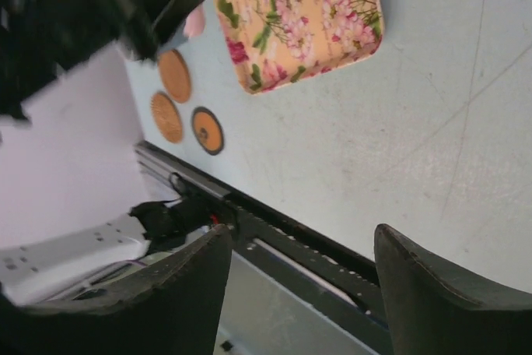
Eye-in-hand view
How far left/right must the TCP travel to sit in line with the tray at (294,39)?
0.3 inches left
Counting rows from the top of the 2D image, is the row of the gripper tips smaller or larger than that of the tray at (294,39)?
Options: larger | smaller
larger
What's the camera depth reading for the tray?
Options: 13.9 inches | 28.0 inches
13.9 inches
